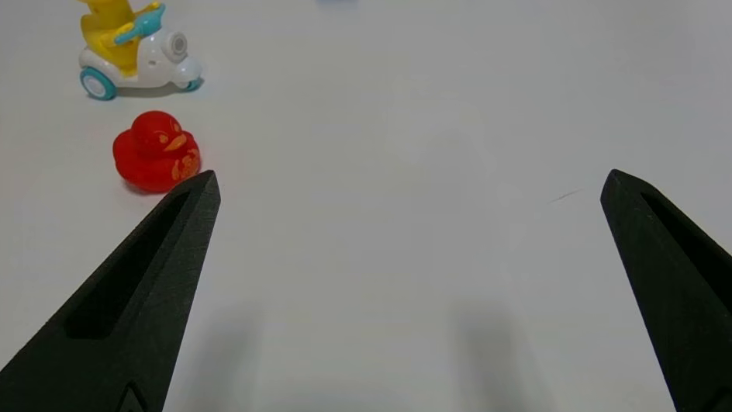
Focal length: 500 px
1. Which is nearest the camera out of the duck at pixel 116,19 and point 260,319?
point 260,319
2. Which is nearest the camera out of point 480,285 and point 302,114?
point 480,285
3. Which is nearest the camera out of point 422,192 and point 202,67?
point 422,192
4. Which is nearest the camera out of point 693,272 and point 373,261?
point 693,272
5. Now find how far point 260,319 is from the duck at pixel 116,19. Use inches. Just the number.
9.6
